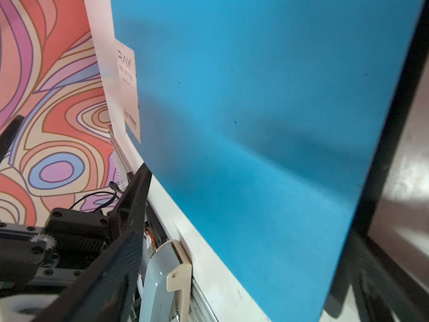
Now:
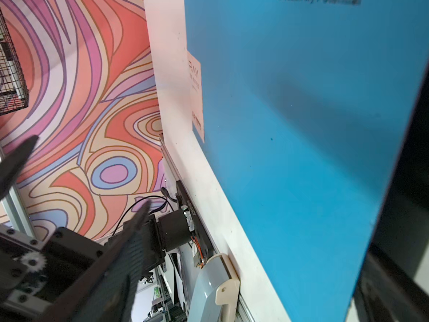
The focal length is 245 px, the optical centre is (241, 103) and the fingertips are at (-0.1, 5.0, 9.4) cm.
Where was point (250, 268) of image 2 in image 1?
[202, 252]
